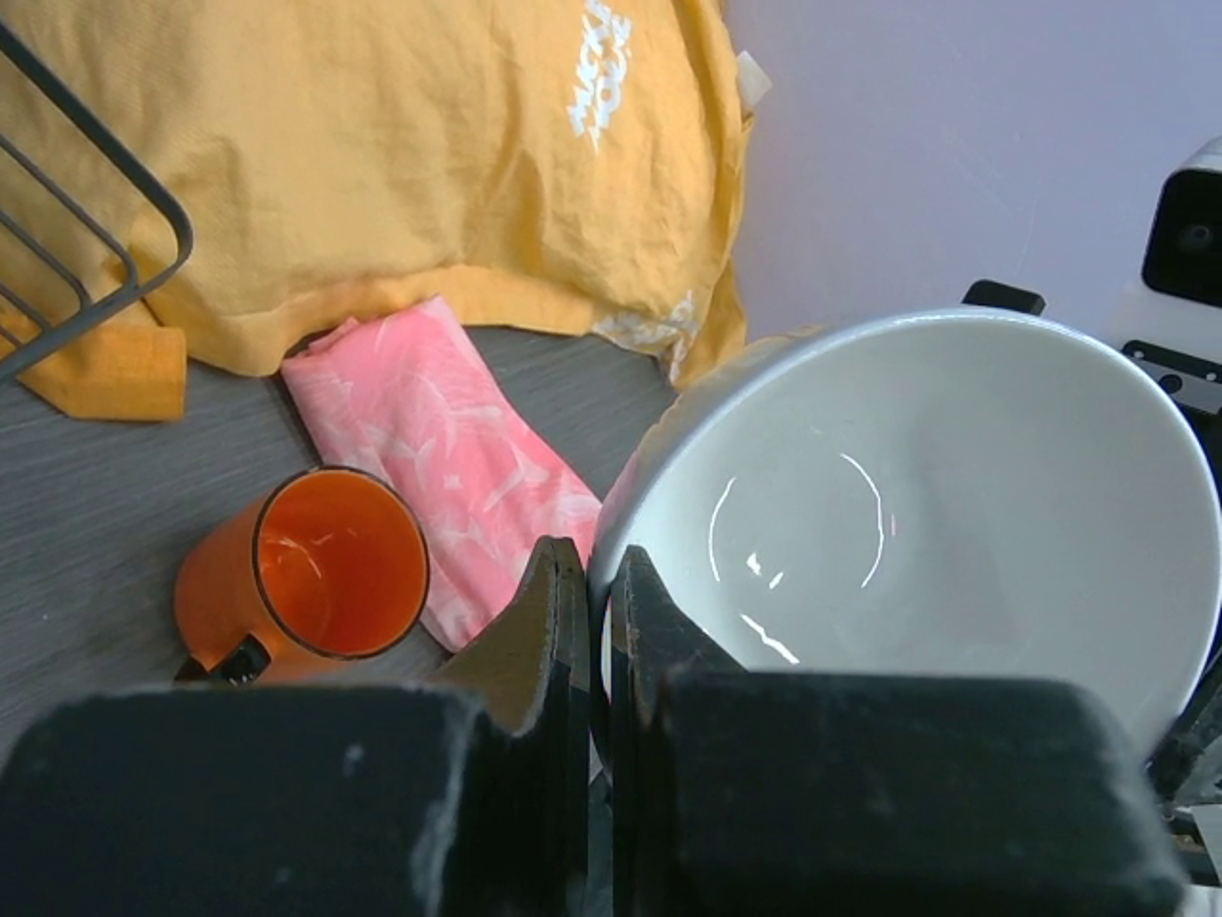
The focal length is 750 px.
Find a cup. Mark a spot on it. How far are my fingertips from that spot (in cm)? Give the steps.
Where the fingertips would meet: at (596, 554), depth ≈ 14.9 cm
Cup: at (308, 583), depth ≈ 39.0 cm
Forward = object depth - fingertip depth = 39.0 - 14.9 = 24.1 cm
Right of the fingertips ≈ -15.6 cm
Down from the fingertips ≈ 4.5 cm
Total distance = sqrt(forward^2 + right^2 + down^2) = sqrt(24.1^2 + (-15.6)^2 + 4.5^2) = 29.1 cm
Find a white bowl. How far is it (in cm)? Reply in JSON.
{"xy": [951, 491], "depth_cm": 17.7}
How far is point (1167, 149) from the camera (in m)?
0.592
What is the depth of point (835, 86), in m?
0.691
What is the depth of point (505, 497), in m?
0.489
